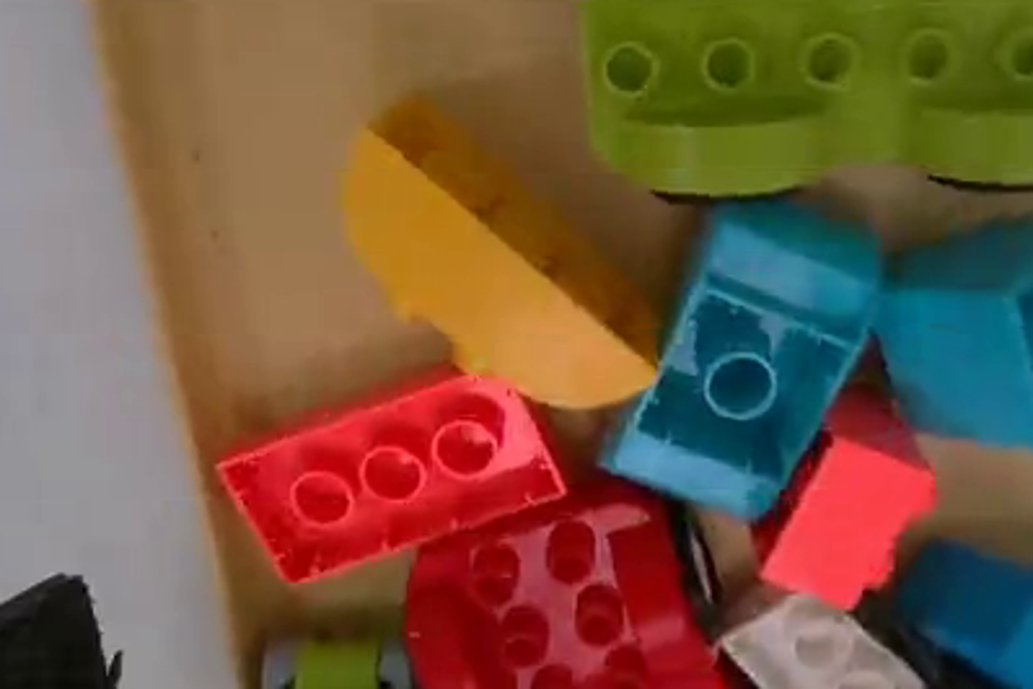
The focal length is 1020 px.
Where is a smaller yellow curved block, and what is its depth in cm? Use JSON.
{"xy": [472, 252], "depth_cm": 16.8}
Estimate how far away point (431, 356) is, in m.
0.206
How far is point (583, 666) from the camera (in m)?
0.200
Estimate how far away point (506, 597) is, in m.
0.199
